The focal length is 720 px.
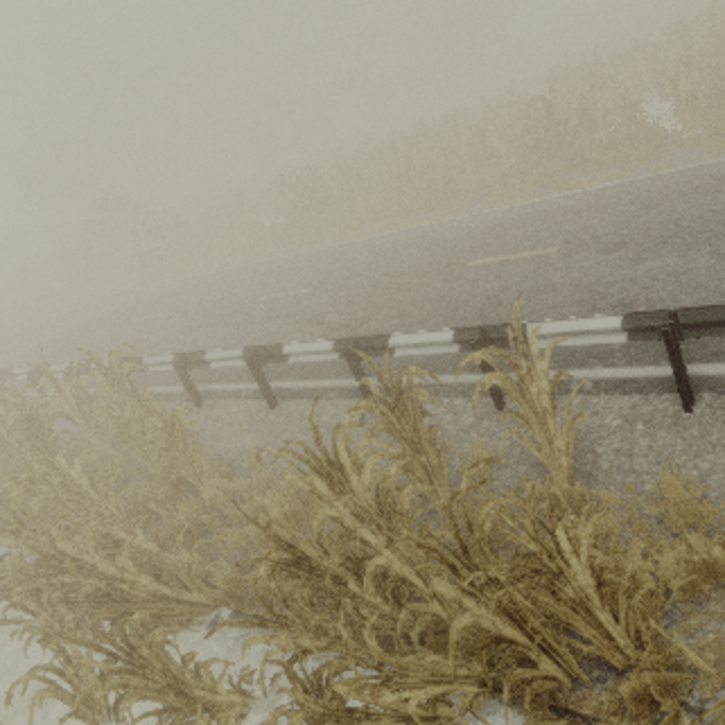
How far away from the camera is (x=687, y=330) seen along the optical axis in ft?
21.0

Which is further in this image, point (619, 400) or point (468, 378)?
point (468, 378)

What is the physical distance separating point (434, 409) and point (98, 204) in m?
28.1

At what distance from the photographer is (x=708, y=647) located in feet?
14.3

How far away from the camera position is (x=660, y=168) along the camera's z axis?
13789 mm

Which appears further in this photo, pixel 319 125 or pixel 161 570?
pixel 319 125

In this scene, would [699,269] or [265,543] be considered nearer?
[265,543]

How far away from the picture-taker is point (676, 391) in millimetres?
6788

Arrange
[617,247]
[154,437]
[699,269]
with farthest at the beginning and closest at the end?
[617,247] → [154,437] → [699,269]

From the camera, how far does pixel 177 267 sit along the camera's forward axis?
2761 cm

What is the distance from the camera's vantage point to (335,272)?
15951 millimetres

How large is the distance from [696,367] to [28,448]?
10.5 meters

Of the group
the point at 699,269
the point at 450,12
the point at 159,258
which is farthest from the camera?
the point at 450,12

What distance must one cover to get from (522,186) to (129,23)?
32963 mm

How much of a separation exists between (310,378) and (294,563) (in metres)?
6.05

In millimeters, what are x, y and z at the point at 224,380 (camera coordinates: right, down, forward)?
(-2326, 286, 12522)
